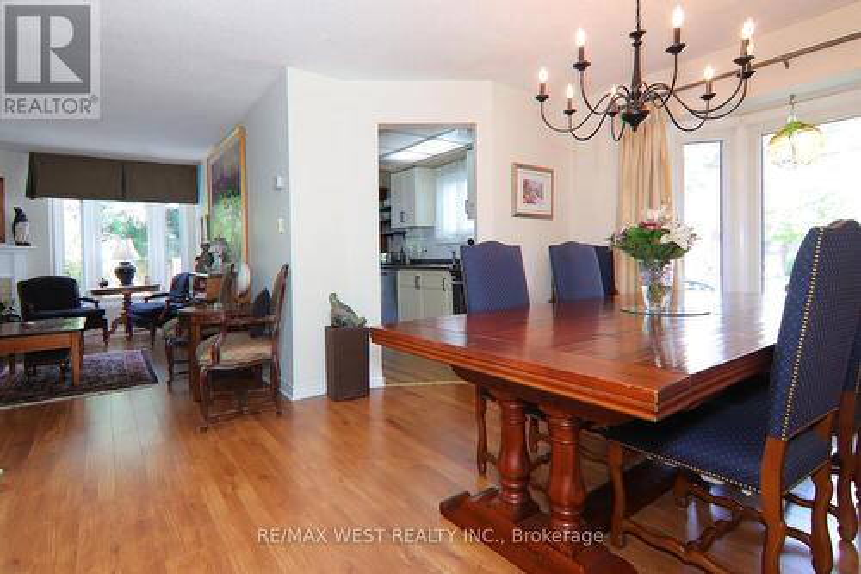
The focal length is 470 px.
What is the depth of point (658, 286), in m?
1.96
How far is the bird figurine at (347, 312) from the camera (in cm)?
330.1
